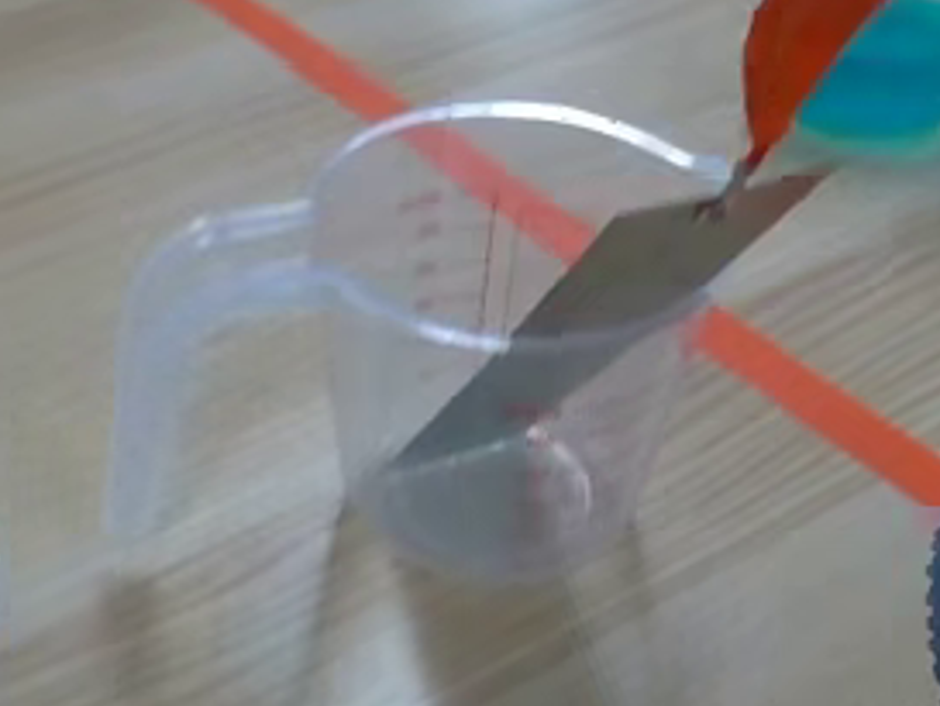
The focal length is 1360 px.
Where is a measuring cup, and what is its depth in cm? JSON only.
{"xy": [421, 277], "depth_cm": 33.9}
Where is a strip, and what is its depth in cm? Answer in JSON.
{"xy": [910, 466], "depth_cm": 35.9}
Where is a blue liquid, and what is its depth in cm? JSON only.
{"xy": [917, 63], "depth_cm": 46.2}
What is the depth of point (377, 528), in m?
0.337
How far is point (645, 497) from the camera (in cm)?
35.1
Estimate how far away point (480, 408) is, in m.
0.272
